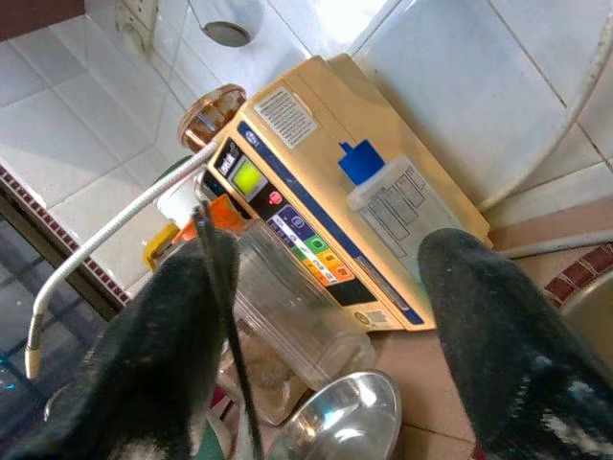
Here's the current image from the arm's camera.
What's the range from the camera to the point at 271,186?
By my estimate, the point at 271,186 is 380 mm from the camera.
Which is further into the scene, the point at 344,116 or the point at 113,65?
Between the point at 344,116 and the point at 113,65, the greater distance from the camera belongs to the point at 113,65.
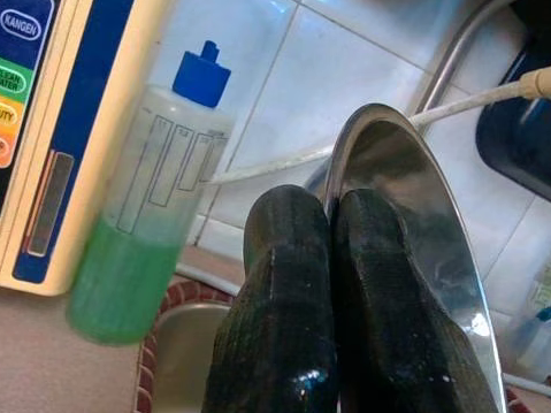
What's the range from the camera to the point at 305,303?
By my estimate, the point at 305,303 is 63 mm from the camera.
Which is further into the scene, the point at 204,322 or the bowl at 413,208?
Between the point at 204,322 and the bowl at 413,208, the greater distance from the camera belongs to the point at 204,322.
